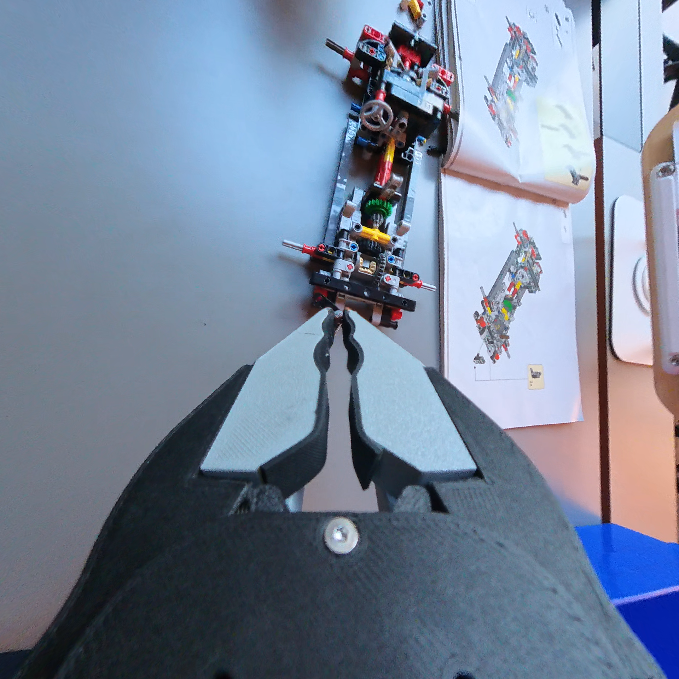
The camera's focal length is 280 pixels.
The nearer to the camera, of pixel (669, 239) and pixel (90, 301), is pixel (90, 301).
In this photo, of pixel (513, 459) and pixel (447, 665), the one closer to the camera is pixel (447, 665).
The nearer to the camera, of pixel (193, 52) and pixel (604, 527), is pixel (193, 52).
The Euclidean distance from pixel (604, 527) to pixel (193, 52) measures 23.9 inches.
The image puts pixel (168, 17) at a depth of 7.9 inches.
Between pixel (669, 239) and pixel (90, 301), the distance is 20.0 inches.
